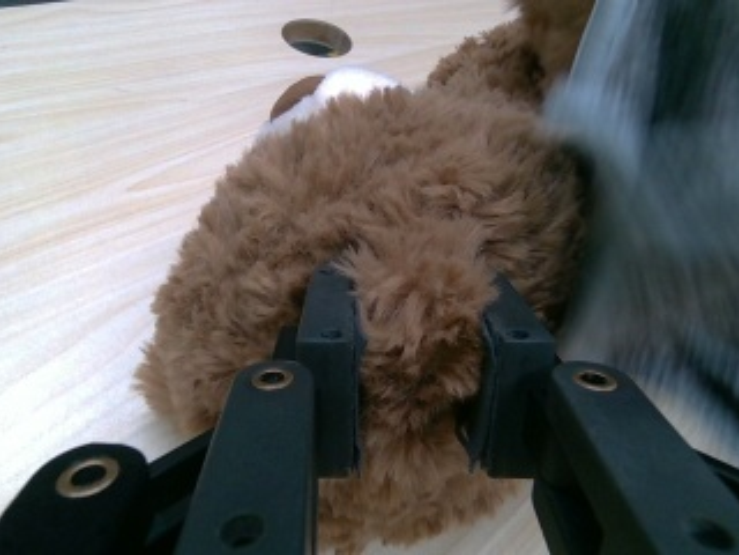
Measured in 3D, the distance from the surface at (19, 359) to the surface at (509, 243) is 6.8 inches.
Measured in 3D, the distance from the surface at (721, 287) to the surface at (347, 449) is 3.4 inches.
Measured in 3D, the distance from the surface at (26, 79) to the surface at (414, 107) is 9.5 inches.
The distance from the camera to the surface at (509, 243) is 4.2 inches.
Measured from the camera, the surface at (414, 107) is 5.2 inches away.
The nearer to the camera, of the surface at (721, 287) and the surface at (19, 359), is the surface at (721, 287).
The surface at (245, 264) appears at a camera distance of 4.4 inches.
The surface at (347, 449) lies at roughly 3.2 inches from the camera.
